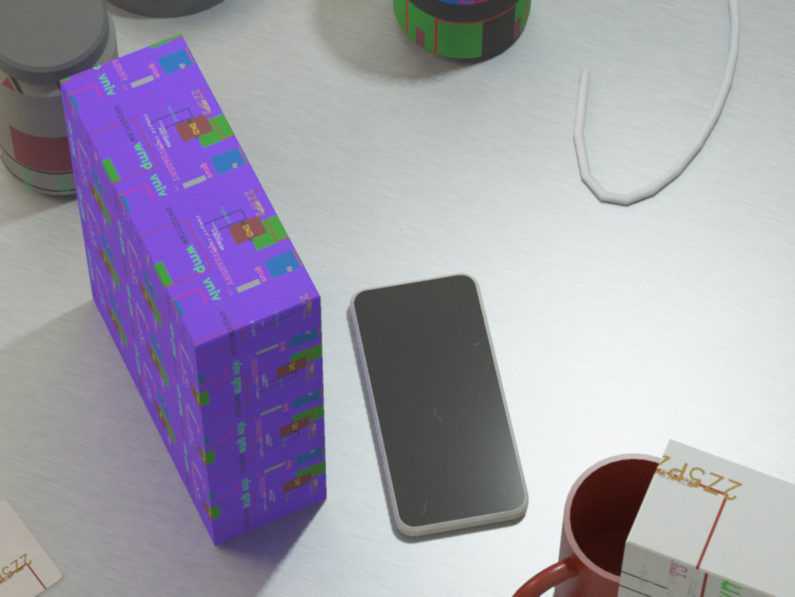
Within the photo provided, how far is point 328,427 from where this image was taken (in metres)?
1.695

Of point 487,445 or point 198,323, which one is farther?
point 487,445

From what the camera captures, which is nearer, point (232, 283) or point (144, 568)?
point (232, 283)

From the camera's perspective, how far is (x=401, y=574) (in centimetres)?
165.5

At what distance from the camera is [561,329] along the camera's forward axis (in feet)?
5.653

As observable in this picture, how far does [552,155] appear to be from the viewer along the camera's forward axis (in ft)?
5.821

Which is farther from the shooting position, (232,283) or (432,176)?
(432,176)

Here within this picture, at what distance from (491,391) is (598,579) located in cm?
16.0

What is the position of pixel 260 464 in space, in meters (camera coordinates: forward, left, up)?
(1.608, 0.066, -0.080)

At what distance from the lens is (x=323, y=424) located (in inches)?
63.08

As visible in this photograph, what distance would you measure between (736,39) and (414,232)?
21.0 cm

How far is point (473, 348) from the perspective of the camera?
1.708m

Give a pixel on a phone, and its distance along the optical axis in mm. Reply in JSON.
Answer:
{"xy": [438, 404], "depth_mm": 1692}

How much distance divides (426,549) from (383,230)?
0.185 meters

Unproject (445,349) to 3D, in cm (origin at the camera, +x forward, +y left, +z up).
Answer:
(170.8, -2.4, -2.6)

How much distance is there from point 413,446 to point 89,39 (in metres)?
0.260

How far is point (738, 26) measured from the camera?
1.810 m

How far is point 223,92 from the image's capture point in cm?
179.3
